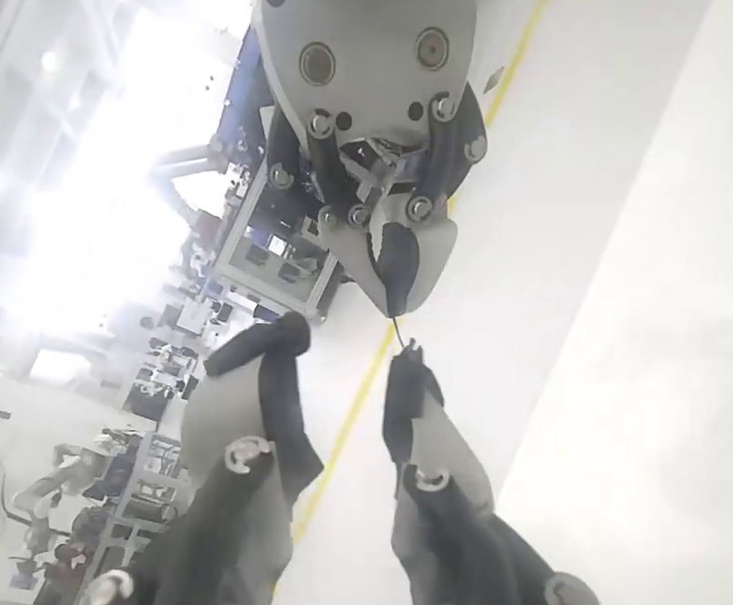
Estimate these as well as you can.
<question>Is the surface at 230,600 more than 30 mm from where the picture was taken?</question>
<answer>Yep</answer>
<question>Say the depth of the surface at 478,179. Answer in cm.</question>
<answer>~219.2 cm</answer>
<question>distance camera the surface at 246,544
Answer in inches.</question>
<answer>~2.8 in</answer>
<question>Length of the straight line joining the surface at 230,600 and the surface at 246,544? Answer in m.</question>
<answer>~0.011 m</answer>
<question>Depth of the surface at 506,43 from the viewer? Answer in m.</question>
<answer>~2.625 m</answer>
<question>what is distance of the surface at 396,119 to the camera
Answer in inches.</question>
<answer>~6.2 in</answer>
